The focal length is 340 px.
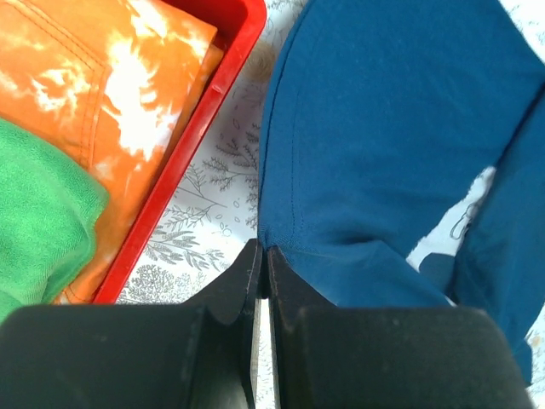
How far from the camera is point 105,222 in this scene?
0.251 m

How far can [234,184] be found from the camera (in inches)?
12.76

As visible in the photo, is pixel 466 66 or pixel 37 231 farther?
pixel 466 66

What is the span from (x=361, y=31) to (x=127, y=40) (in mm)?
201

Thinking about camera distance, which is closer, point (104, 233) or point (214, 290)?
point (214, 290)

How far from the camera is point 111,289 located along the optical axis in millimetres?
238

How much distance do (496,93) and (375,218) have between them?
19.9cm

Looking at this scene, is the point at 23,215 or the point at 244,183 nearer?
the point at 23,215

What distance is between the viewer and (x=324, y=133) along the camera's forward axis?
0.300m

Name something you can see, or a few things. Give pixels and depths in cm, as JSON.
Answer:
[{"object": "blue cloth", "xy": [383, 128], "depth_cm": 33.2}]

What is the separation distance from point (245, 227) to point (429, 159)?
0.210m

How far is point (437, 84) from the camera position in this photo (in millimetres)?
344

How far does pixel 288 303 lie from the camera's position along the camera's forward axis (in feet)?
0.256

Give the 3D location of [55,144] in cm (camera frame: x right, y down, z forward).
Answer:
(-14.8, -4.5, 23.3)

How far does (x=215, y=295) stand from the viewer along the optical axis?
0.085 m

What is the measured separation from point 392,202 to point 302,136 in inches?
5.13

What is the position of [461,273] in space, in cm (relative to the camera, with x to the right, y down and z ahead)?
(22.7, 7.7, 38.3)

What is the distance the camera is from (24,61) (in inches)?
8.18
